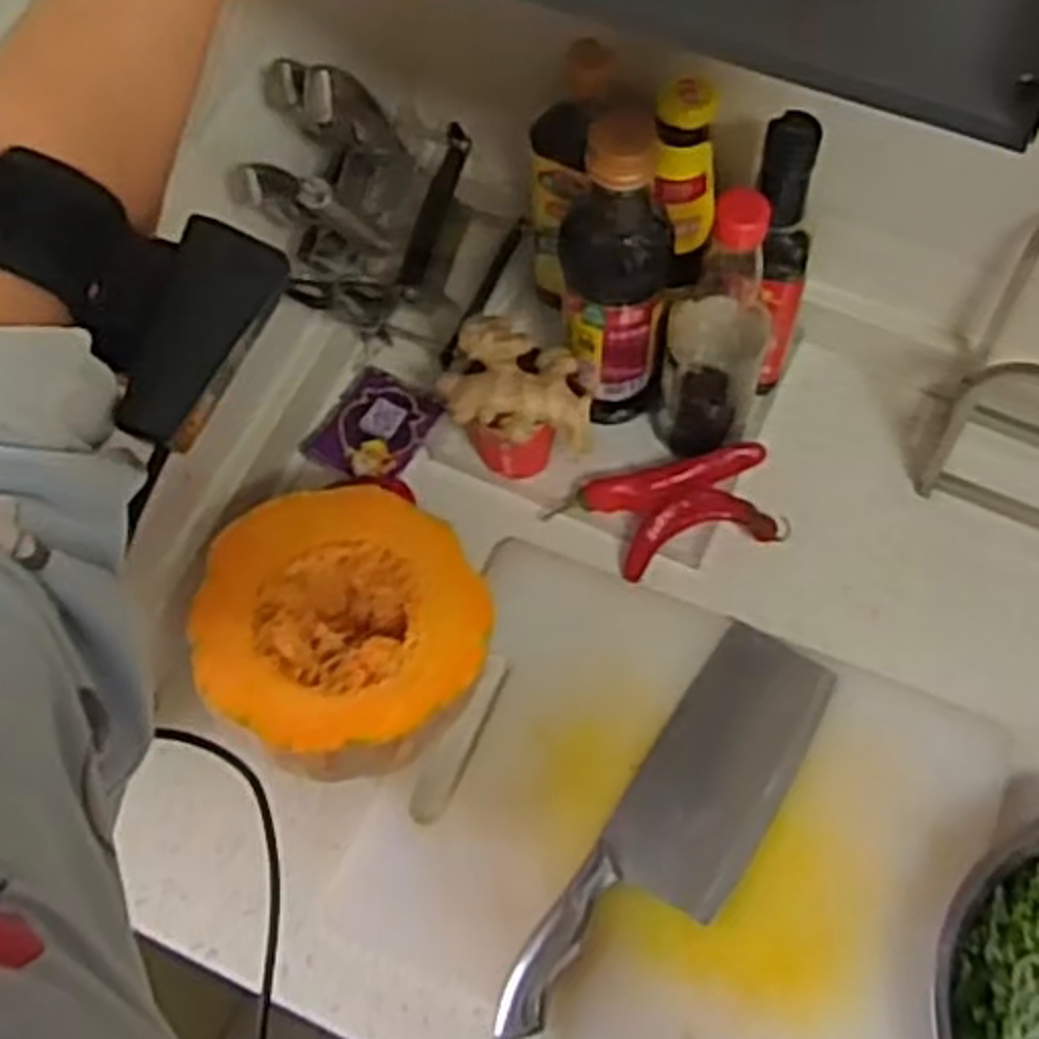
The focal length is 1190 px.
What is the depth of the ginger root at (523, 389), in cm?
80.5
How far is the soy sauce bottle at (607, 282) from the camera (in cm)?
79.5
